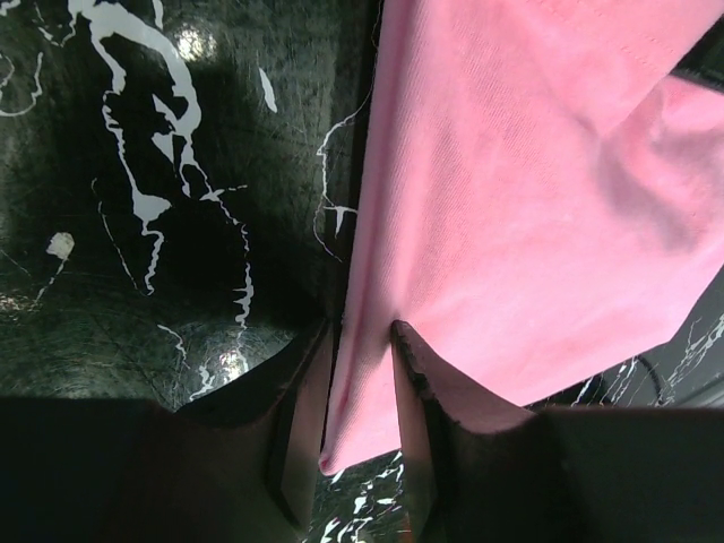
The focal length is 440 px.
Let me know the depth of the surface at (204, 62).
0.095 metres.
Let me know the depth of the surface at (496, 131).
0.134 metres.
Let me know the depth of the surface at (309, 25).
0.102 metres.
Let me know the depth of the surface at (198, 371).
0.137 metres.
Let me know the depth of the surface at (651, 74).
0.144 metres.
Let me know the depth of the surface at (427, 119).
0.119 metres.
